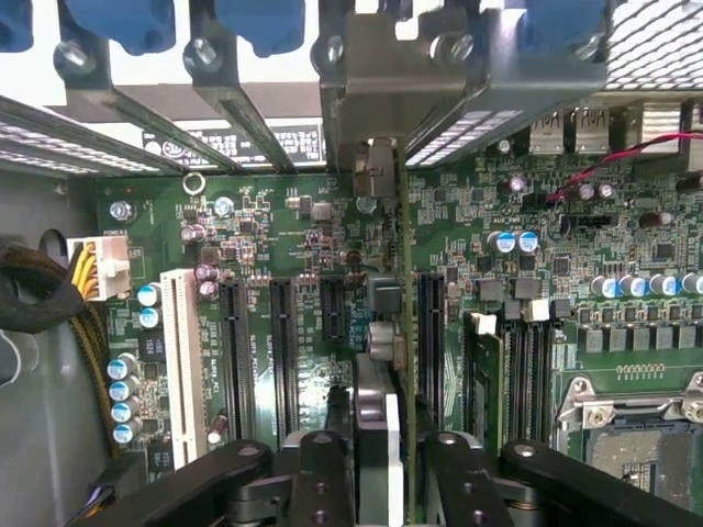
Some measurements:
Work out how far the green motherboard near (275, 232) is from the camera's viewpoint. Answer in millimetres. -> About 178 mm.
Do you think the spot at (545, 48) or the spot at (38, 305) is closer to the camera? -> The spot at (545, 48).
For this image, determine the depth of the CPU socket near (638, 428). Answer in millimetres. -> About 190 mm.
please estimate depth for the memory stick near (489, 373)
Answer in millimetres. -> About 164 mm.
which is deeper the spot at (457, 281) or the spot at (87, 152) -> The spot at (457, 281).
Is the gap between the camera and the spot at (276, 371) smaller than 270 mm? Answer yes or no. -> Yes.
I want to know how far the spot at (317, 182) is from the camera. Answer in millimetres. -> About 177 mm.
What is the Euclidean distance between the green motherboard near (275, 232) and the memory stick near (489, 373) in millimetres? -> About 101 mm.
